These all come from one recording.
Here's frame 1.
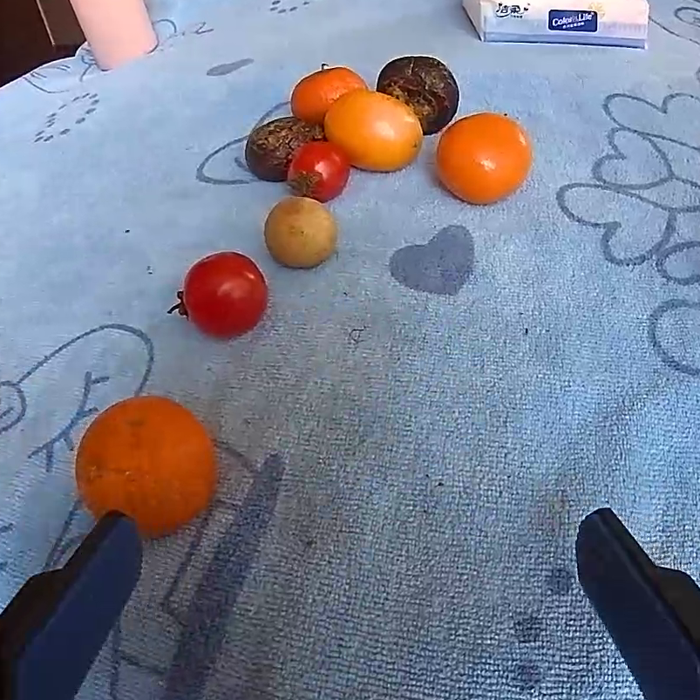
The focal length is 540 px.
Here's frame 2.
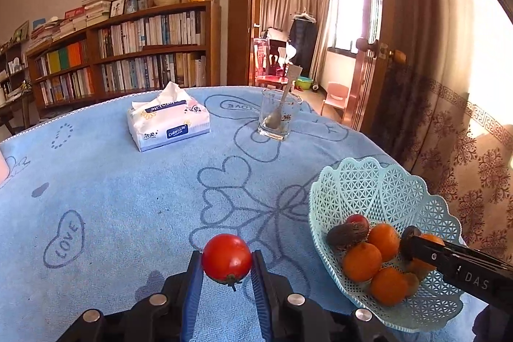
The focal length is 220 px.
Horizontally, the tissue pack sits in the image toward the left.
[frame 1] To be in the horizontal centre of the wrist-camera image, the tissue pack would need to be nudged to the left.
